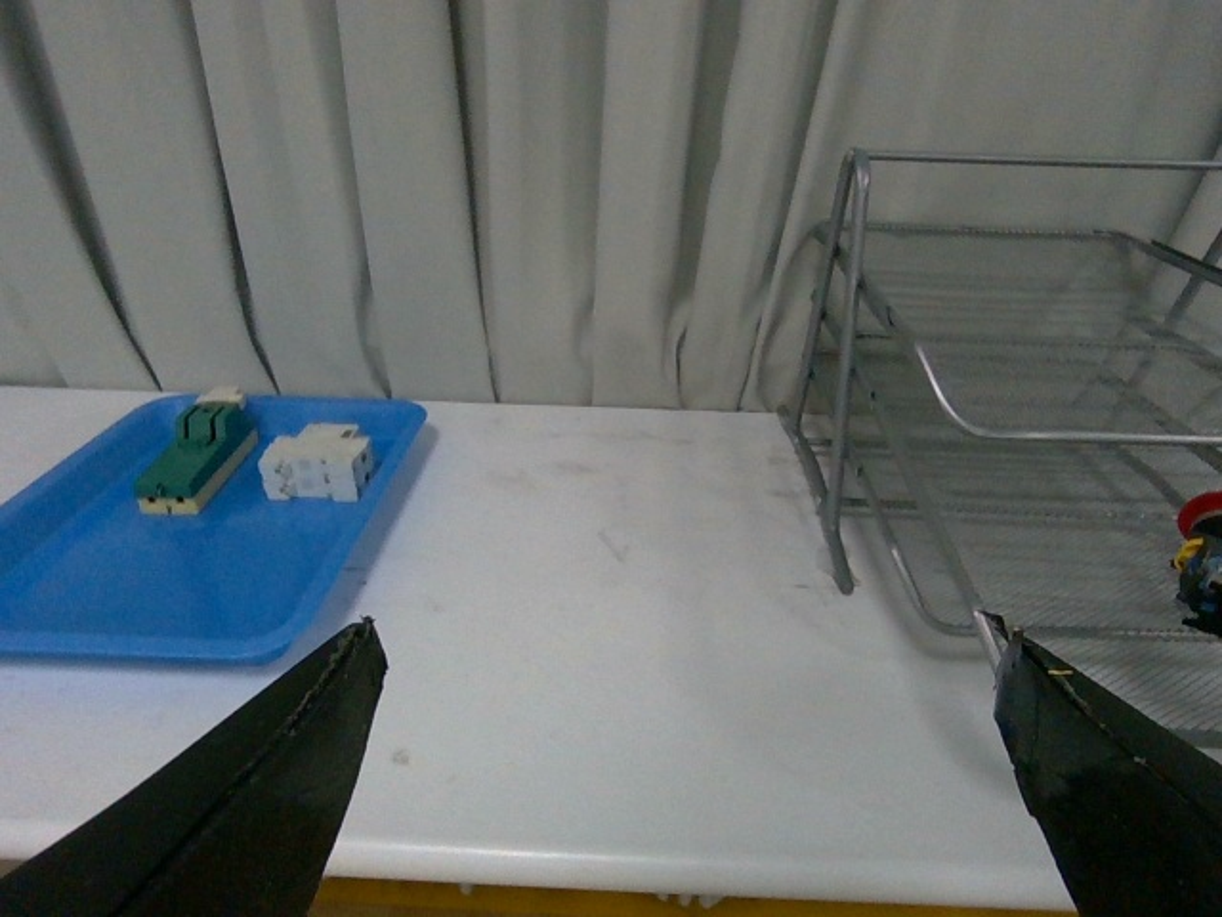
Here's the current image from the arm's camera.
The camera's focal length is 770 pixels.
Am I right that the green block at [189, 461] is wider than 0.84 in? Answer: yep
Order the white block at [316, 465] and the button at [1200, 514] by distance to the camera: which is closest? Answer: The button is the nearer one.
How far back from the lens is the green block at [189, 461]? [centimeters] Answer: Depth: 58.7 cm.
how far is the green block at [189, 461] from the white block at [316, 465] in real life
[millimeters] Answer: ~104 mm
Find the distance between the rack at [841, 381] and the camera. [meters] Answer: 0.541 m.
